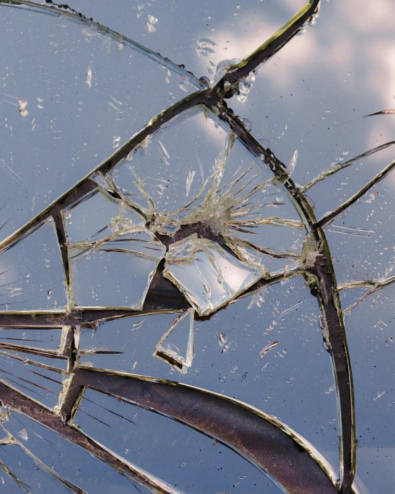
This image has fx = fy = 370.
Side to side, the width of the glass shard at (110, 253) is about 4 cm.
From the viewpoint of this photo, the glass shard at (110, 253) is 15 cm away.
